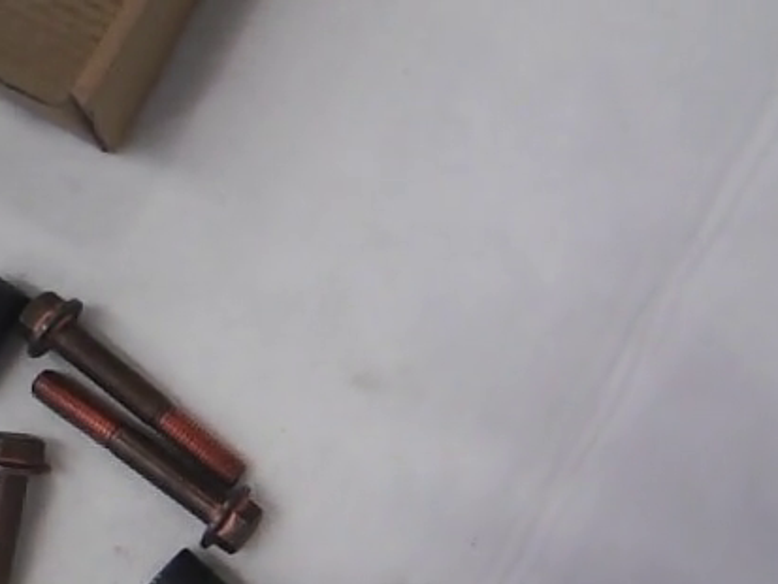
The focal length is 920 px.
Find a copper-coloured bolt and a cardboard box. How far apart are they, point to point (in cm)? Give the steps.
Copper-coloured bolt: pixel (232, 517), depth: about 24.8 cm
Cardboard box: pixel (81, 61), depth: about 24.0 cm
Gap in the image plane: about 12.5 cm
Depth gap = 24.8 - 24.0 = 0.8 cm
Total distance = sqrt(gap in the image plane^2 + depth gap^2) = sqrt(12.5^2 + 0.8^2) = 12.5 cm
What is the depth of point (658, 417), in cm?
26.2
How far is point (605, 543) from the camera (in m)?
0.261
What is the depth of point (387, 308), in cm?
26.5
